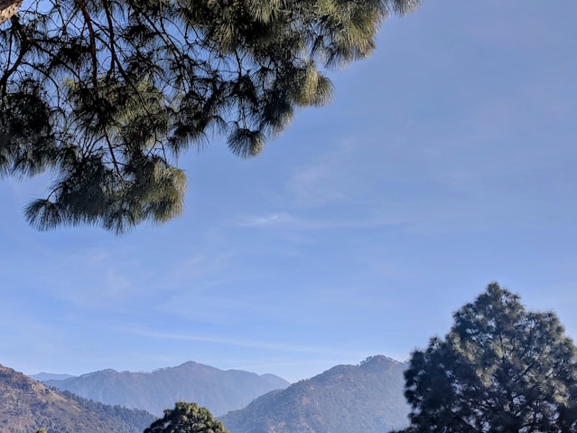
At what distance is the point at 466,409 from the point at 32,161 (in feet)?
29.9

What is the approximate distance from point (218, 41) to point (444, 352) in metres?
8.91

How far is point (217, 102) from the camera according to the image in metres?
4.22

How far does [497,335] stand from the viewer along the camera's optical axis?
10.4 meters

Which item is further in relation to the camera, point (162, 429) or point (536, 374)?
point (162, 429)

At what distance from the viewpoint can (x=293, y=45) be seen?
3591 millimetres

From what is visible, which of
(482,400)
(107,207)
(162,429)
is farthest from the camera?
(162,429)

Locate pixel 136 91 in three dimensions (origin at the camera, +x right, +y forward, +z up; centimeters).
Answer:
(-127, 404, 104)

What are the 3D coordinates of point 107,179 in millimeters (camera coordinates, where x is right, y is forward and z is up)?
(-1397, 3754, 289)

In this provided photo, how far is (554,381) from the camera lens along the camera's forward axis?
9568 mm

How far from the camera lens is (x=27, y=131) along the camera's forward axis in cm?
392

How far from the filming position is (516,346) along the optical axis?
33.3 ft

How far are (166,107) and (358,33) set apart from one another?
180 cm

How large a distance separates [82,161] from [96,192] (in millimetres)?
368

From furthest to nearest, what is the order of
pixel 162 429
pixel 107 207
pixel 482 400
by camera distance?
pixel 162 429 > pixel 482 400 > pixel 107 207

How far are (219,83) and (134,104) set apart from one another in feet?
2.40

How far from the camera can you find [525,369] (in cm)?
982

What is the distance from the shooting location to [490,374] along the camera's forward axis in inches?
385

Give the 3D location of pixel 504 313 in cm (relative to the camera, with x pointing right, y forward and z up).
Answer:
(461, 1046, -206)

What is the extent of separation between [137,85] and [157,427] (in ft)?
51.0

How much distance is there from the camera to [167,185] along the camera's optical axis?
374cm

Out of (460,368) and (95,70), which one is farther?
(460,368)
